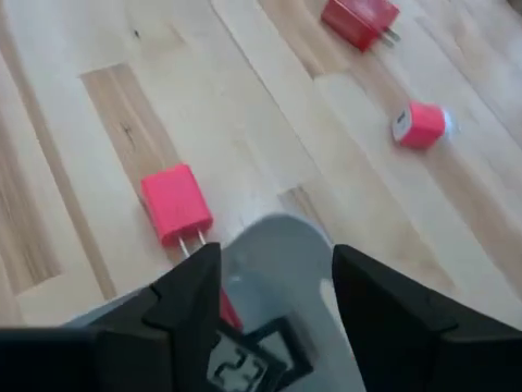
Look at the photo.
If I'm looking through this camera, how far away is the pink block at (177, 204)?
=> About 21.0 cm.
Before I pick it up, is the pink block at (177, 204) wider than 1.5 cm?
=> Yes.
